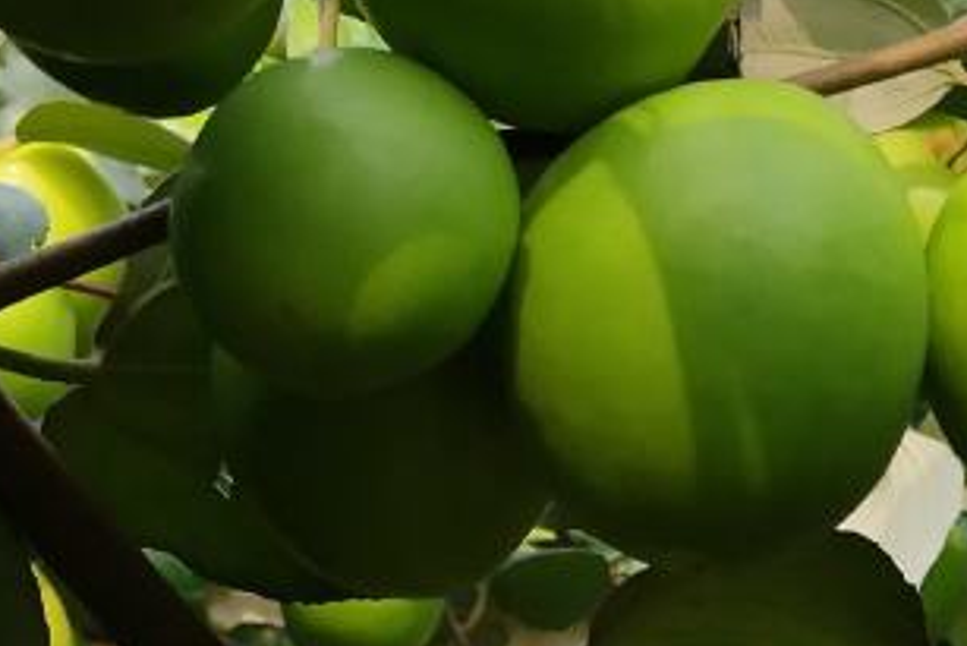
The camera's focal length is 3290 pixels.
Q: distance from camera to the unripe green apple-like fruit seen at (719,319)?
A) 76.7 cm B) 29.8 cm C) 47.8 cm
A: B) 29.8 cm
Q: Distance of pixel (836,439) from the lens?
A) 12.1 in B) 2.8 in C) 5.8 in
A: A) 12.1 in
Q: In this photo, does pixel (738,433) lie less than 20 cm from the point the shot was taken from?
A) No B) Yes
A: A) No
